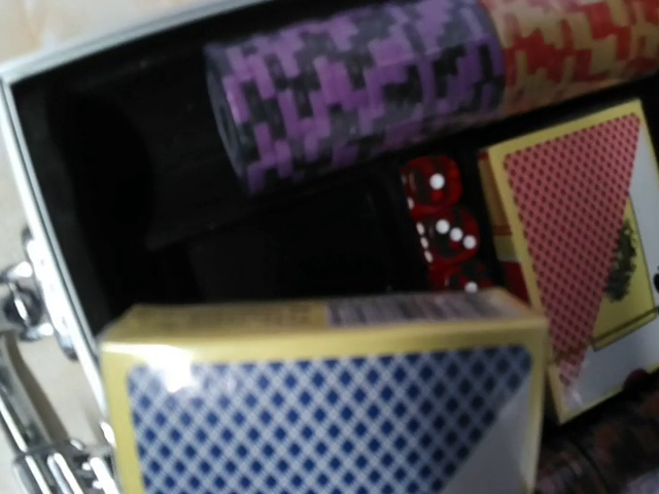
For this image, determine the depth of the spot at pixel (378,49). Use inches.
It's about 4.6 in away.

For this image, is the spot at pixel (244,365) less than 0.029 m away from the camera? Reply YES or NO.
NO

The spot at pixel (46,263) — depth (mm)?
Depth: 112 mm.

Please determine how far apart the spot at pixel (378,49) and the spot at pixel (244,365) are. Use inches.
roughly 3.2 in

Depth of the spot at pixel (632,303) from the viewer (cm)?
Looks like 15.7 cm.

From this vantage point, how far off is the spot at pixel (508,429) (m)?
0.073 m.

